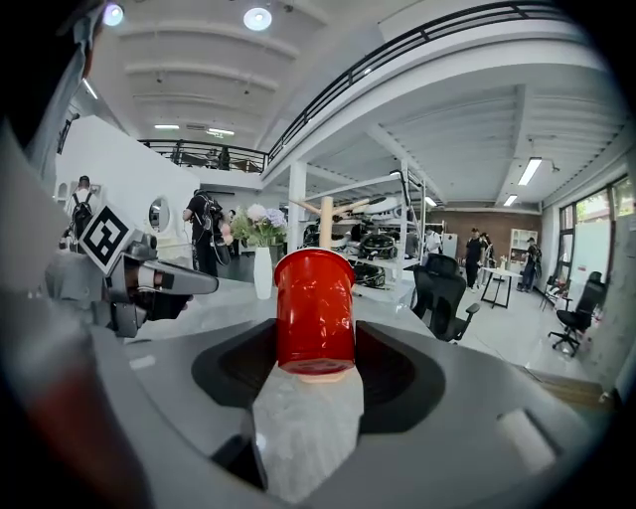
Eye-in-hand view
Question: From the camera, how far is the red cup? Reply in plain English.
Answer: Roughly 8.8 centimeters from the viewpoint.

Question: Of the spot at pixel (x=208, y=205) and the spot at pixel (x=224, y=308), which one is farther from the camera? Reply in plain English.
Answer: The spot at pixel (x=208, y=205) is more distant.

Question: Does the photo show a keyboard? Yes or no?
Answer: no

